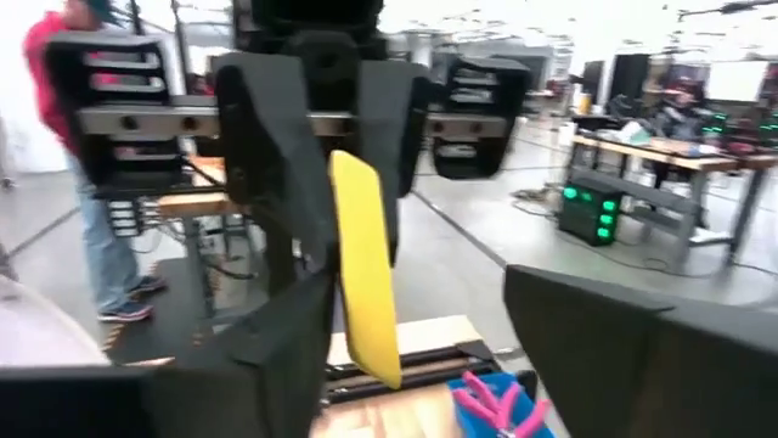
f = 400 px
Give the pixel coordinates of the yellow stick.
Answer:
(364,279)
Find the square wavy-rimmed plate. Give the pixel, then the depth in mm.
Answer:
Can't see any square wavy-rimmed plate.
